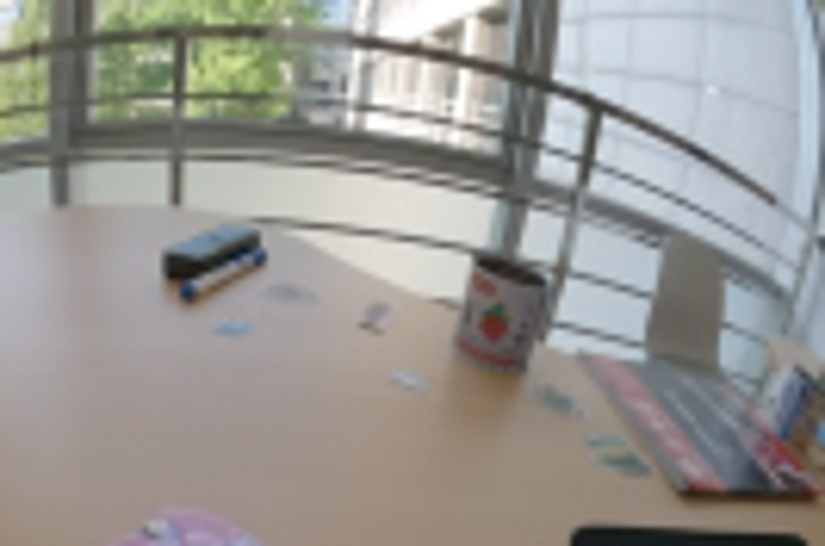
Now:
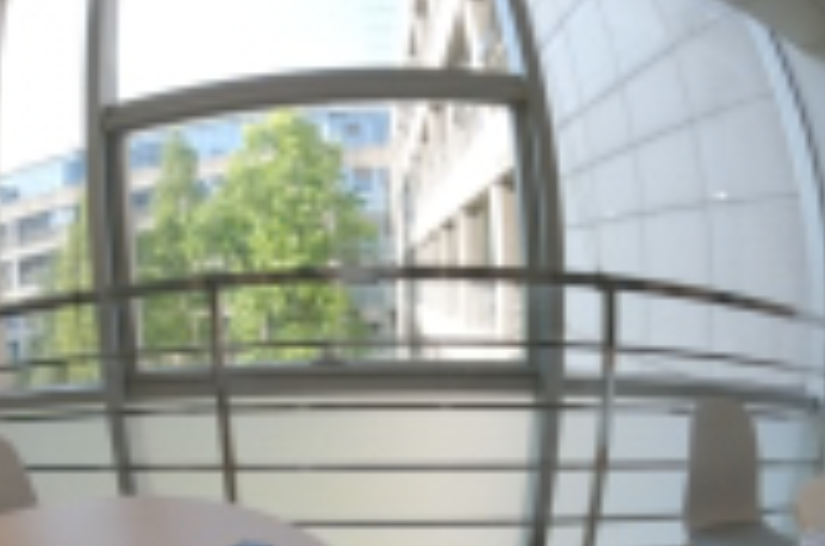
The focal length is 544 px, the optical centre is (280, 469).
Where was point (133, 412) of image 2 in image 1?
[78, 159]
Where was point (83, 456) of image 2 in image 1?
[20, 202]
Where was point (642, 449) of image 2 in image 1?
[605, 268]
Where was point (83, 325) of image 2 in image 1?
[35, 78]
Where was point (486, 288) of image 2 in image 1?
[469, 79]
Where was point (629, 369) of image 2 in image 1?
[604, 189]
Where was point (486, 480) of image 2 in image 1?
[441, 257]
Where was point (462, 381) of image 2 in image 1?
[431, 159]
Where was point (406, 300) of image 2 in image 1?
[384, 73]
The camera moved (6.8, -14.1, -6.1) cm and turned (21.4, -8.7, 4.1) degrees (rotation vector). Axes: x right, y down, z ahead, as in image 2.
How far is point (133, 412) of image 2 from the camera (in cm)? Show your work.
Same point in image 1: (78, 159)
Lens distortion: too large to triangulate
Estimated depth ≈ 192.2 cm
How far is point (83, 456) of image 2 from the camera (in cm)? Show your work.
Same point in image 1: (20, 202)
Lens distortion: too large to triangulate
Estimated depth ≈ 204.3 cm
